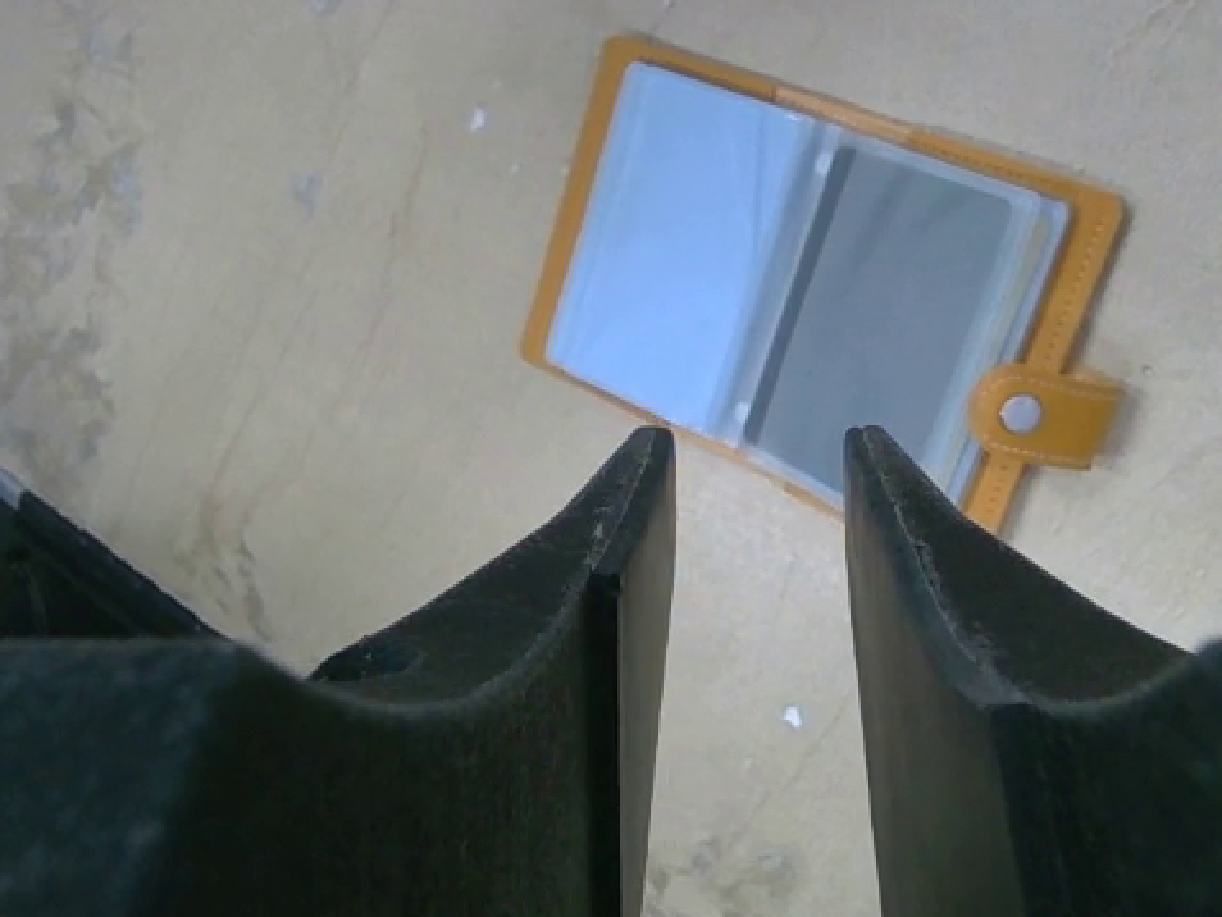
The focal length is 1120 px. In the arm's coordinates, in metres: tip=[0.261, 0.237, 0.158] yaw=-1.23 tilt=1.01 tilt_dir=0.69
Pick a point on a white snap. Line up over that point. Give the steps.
White snap: pixel (1023, 411)
Where the gripper would land: (1003, 412)
Error right in the picture ≈ 0.003 m
Error up in the picture ≈ 0.001 m
Picture right, in the arm's axes = (cos(yaw), sin(yaw)) = (cos(-1.23), sin(-1.23)) = (0.334, -0.942)
Picture up, in the arm's axes = (-sin(yaw), cos(yaw)) = (0.942, 0.334)
Move = error right · picture right + error up · picture up = 0.003 · (0.334, -0.942) + 0.001 · (0.942, 0.334) = (0.002, -0.002) m
Target = tip + move = (0.261, 0.237) + (0.002, -0.002) = (0.263, 0.235) m
Length of the move = √(0.002² + (-0.002)²) = 0.003 m
Lined up already (within 0.02 m)? 0.003 < 0.02, so yes
